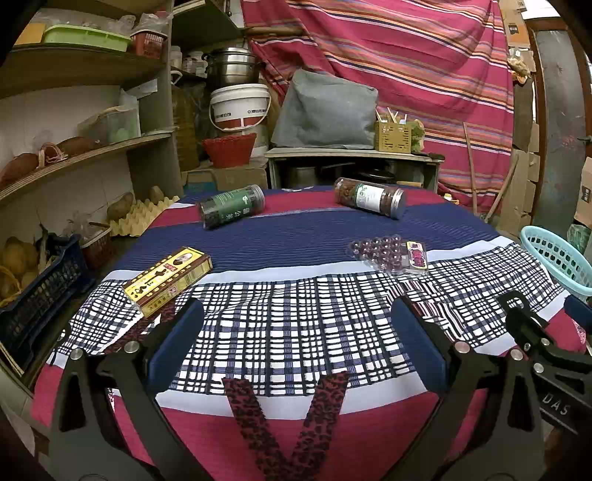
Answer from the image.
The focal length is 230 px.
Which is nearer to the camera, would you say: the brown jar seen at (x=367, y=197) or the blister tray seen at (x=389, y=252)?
the blister tray
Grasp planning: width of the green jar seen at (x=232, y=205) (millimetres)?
60 millimetres
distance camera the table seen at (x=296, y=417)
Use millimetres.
124 millimetres
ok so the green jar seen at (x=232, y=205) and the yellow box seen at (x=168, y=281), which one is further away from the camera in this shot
the green jar
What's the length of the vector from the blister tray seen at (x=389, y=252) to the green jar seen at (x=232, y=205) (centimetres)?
29.0 centimetres
